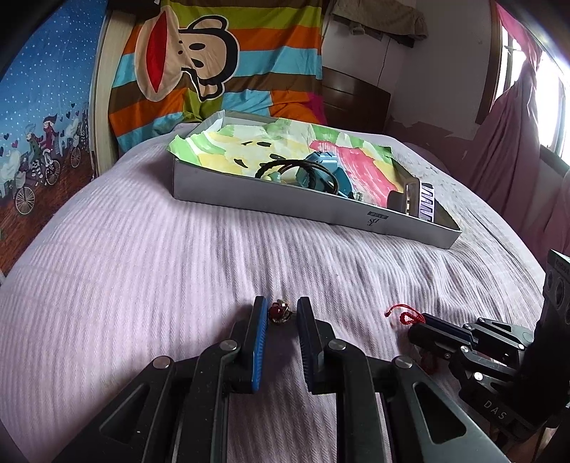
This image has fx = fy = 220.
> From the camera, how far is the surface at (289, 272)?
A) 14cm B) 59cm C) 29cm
A
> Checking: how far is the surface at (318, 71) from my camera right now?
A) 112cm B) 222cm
A
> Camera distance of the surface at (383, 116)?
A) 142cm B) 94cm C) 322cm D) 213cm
A
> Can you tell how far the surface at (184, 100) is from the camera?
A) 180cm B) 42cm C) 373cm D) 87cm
D
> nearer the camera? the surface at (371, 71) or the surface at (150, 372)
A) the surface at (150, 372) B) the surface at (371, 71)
A
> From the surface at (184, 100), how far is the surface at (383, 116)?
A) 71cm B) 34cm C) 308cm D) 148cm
D
